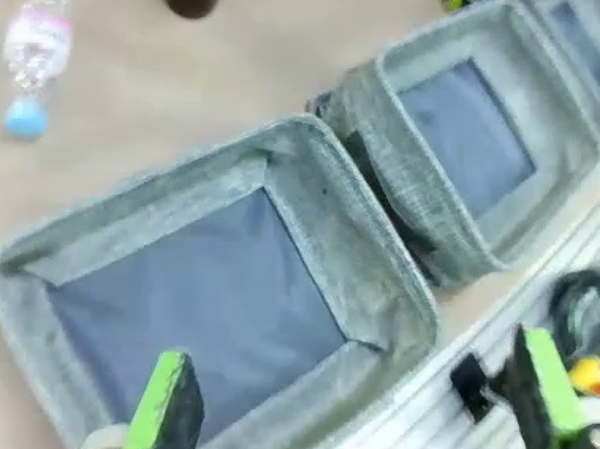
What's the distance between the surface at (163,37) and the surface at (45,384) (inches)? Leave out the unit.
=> 13.2
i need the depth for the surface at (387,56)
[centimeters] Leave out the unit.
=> 49.0
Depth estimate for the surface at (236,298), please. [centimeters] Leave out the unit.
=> 45.9
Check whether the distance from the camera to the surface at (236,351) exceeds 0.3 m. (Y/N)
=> Y
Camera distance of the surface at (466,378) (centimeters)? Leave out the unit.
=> 70.4
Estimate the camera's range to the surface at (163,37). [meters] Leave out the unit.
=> 0.509
